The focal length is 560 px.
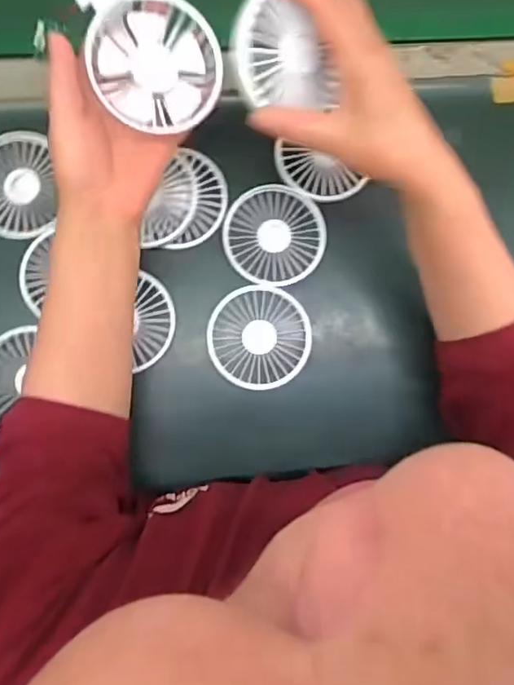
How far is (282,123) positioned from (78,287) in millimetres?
177

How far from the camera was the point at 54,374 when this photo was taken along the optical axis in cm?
39.7

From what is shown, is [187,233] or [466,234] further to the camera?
[187,233]

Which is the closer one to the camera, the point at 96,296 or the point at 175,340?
the point at 96,296

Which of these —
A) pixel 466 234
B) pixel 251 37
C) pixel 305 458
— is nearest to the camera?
pixel 251 37

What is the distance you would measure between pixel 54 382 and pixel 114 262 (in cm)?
9.4

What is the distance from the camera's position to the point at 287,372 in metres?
0.495

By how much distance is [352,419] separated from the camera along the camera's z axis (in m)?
0.485

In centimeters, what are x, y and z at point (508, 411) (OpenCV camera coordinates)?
(16.8, 4.6, 37.9)

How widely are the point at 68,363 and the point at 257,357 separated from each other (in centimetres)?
16.6

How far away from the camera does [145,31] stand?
1.249 feet

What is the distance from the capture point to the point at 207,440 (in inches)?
18.76

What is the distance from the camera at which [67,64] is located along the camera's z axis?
0.356 meters

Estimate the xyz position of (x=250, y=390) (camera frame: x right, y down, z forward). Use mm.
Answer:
(-6, 41, 487)

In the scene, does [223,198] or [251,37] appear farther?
[223,198]

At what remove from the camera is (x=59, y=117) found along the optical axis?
1.176 ft

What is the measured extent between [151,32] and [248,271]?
0.666 ft

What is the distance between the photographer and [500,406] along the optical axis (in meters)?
0.386

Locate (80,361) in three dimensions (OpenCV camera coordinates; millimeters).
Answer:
(-124, 13, 396)

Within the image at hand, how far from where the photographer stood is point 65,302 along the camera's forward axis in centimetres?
39.1

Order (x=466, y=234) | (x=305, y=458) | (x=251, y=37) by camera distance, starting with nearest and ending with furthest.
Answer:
(x=251, y=37) → (x=466, y=234) → (x=305, y=458)

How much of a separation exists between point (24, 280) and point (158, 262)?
11.5 cm

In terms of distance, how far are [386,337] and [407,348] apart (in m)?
0.021
